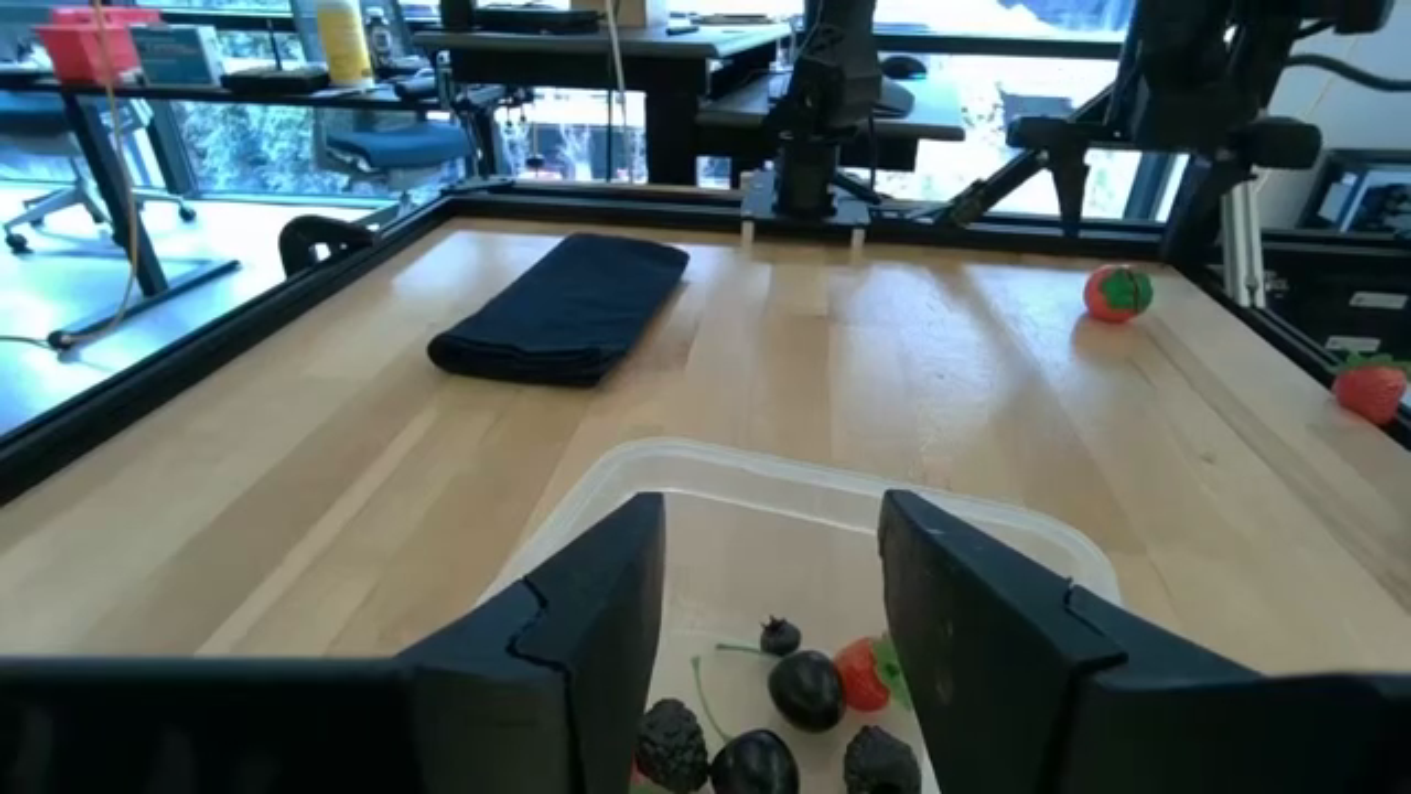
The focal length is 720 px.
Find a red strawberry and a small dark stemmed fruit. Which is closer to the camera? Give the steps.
Red strawberry: pixel (1118, 285), depth: about 54.9 cm
Small dark stemmed fruit: pixel (761, 748), depth: about 21.6 cm
Compare the depths: 21.6 < 54.9
Closer: small dark stemmed fruit
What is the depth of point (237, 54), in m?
1.935
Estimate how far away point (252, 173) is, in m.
3.092
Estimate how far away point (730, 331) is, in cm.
51.5
